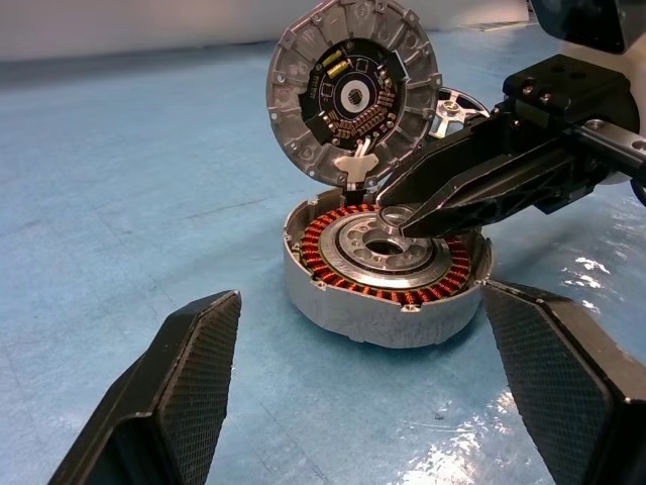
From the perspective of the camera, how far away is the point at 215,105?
0.360m

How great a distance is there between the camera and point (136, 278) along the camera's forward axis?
0.609 ft

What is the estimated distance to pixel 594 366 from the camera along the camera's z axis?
0.065m

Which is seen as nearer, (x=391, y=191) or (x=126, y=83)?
(x=391, y=191)

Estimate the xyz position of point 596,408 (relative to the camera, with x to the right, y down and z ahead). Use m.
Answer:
(0.043, 0.026, 0.063)

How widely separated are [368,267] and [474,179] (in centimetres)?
5.3

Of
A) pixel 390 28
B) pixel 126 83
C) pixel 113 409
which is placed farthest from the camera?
pixel 126 83

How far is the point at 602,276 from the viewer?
20.6 cm

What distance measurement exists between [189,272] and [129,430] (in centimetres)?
13.6

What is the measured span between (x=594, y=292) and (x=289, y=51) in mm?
184

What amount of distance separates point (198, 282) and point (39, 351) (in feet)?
0.215

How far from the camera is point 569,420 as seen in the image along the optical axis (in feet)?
0.228

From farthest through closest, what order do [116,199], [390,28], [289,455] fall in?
[116,199], [390,28], [289,455]

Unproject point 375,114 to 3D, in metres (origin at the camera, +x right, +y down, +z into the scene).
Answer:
(0.026, -0.064, 0.195)

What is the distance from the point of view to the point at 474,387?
15.1 cm

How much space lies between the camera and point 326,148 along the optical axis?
0.625 feet

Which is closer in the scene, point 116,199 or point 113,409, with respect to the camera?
point 113,409

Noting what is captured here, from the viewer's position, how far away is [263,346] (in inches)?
6.32

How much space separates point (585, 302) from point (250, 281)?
0.526 ft

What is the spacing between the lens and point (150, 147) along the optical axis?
29.0 centimetres

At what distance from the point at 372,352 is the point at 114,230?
0.150 m

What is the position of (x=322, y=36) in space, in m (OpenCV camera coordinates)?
(0.000, -0.090, 0.171)

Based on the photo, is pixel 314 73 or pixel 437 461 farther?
pixel 314 73
